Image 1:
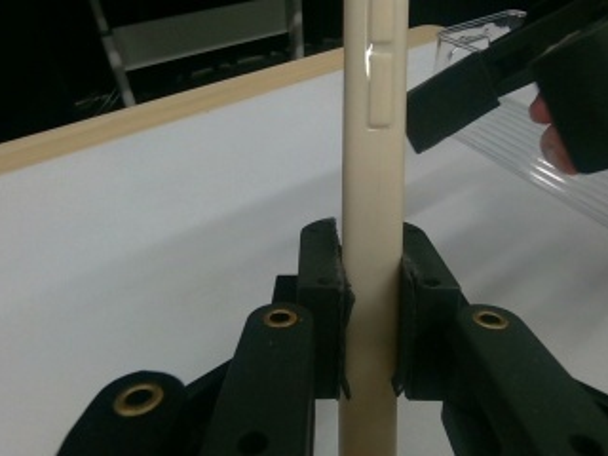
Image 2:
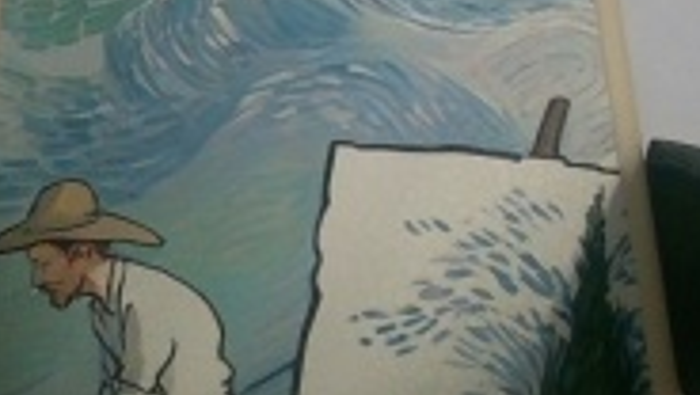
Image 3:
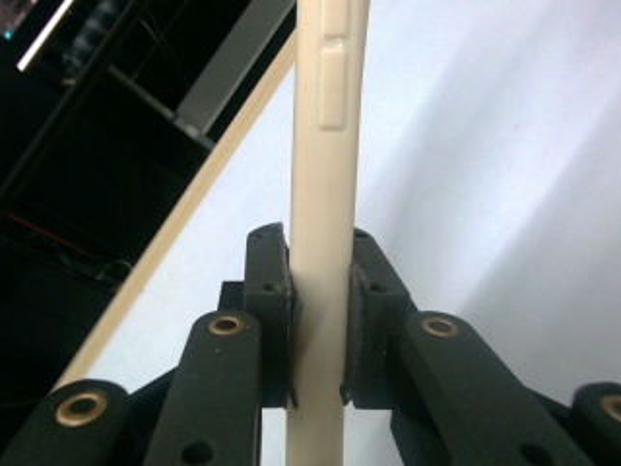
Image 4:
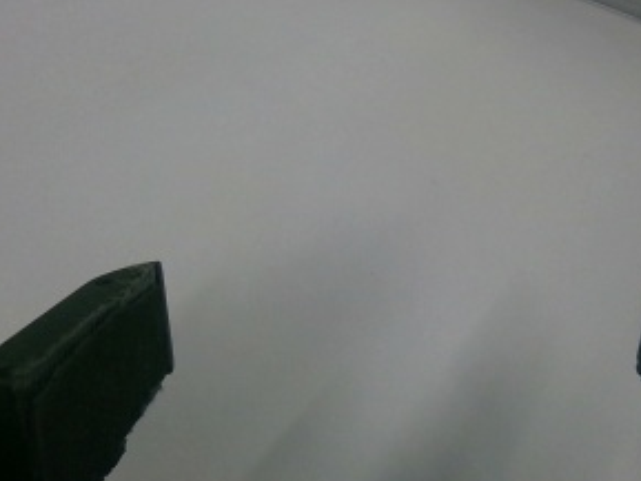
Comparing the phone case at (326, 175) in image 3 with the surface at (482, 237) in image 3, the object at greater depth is the surface at (482, 237) in image 3.
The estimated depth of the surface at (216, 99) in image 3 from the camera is 1564 mm.
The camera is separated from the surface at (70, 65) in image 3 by 983 mm.
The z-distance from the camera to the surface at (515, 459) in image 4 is 131 mm.
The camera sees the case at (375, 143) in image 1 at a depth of 83 mm.
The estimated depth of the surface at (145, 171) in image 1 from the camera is 322 mm.
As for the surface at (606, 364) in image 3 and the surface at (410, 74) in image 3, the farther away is the surface at (410, 74) in image 3.
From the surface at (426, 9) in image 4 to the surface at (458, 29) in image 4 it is 25 mm.
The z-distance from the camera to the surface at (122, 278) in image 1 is 247 mm.
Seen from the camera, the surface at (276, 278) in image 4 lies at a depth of 167 mm.
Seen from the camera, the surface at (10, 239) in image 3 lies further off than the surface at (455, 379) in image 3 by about 1075 mm.
